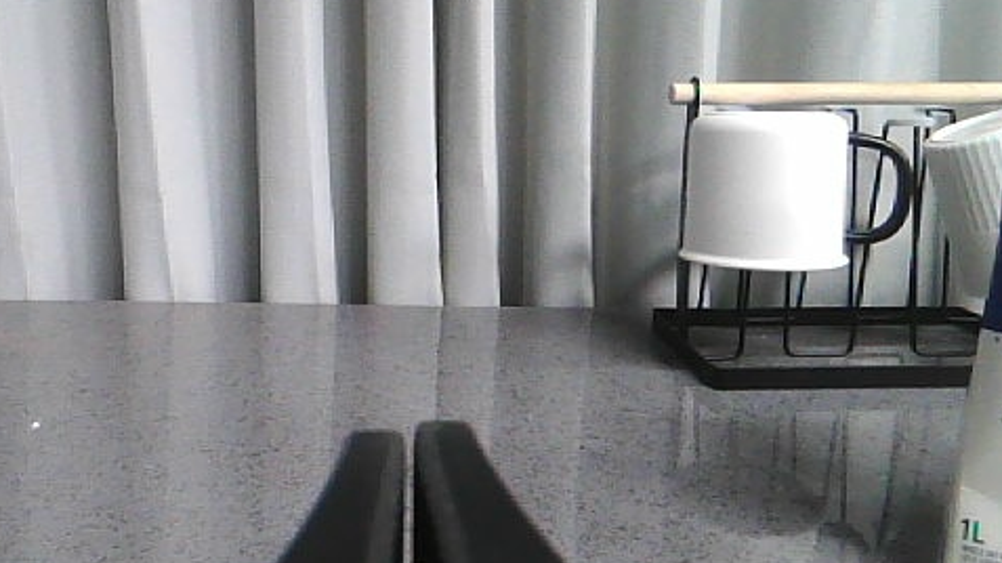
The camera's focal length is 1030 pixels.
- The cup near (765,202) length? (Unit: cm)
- 13 centimetres, roughly.
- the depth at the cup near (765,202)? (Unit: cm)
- The cup near (765,202) sits about 58 centimetres away.
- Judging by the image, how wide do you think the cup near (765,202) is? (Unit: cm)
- Just about 9 centimetres.
